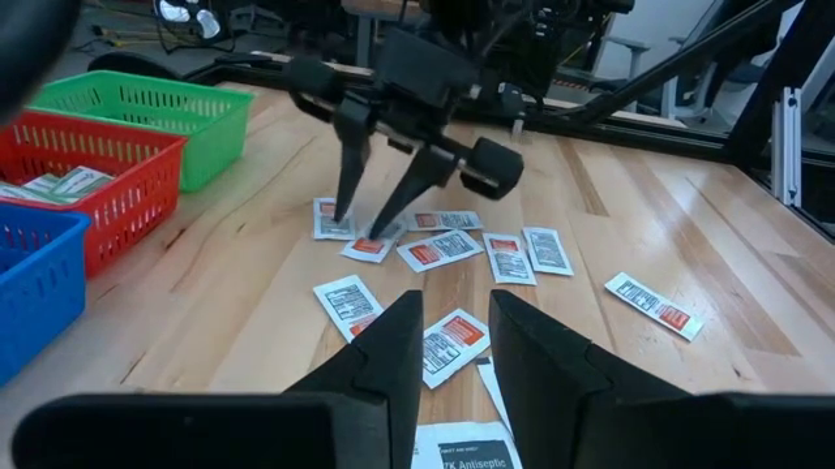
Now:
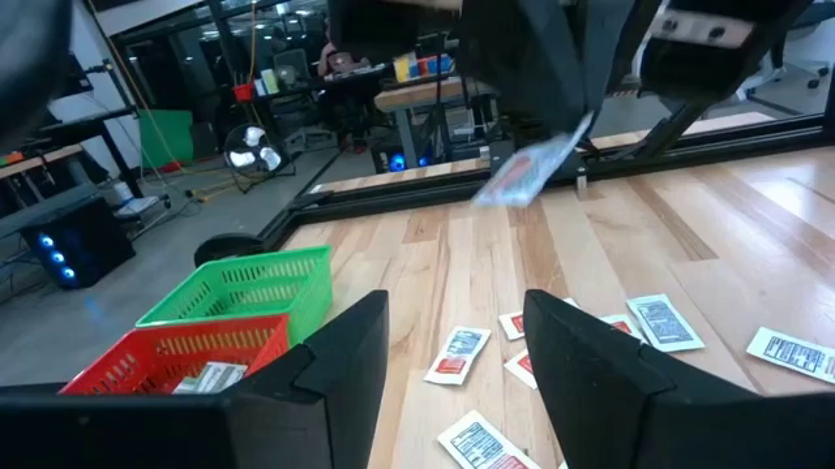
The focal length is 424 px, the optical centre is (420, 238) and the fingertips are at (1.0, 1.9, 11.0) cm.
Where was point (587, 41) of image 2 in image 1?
out of view
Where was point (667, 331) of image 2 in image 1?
[547, 257]
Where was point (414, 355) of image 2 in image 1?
[310, 220]
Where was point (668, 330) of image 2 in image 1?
[549, 256]
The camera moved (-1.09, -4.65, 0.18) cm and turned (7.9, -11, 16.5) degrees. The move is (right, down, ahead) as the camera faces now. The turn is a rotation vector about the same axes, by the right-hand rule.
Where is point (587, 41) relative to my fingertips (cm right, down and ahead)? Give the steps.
Match in image 1: out of view, so can't triangulate
Estimated depth ≈ 13.2 cm
Right of the camera = (x − centre x) × depth / focal length = (587 − 420) × 13.2 / 424 = 5.2 cm
Down from the camera = (y − centre y) × depth / focal length = (41 − 238) × 13.2 / 424 = -6.1 cm
Offset = (right, down, depth) − fingertips = (5.2, -6.1, 13.2) − (1.0, 1.9, 11.0) = (4.2, -8.0, 2.2) cm
Between the fingers? no
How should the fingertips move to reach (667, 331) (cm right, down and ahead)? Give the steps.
Match in image 1: (547, 257)
Lens distortion: small
Corrected for the turn = (547, 257) rotated by (-7.9, 11, -16.5) degrees = (652, 267)
Parallax in y = 267 − 331 = -64 px
Pixels from centre = 267 − 238 = 29 px
Depth = (focal length × move down − pixels from centre × move ahead) / parallax = (424 × (-4.65) − 29 × 0.18) / (-64) = (-1971.6 − 5.22) / (-64) = -1976.82 / (-64) = 30.9 cm
Right of the camera ≈ 18.2 cm
Down from the camera ≈ 6.9 cm
Offset = (right, down, depth) − fingertips = (18.2, 6.9, 30.9) − (1.0, 1.9, 11.0) = (17.2, 5.0, 19.9) cm
Between the fingers? no
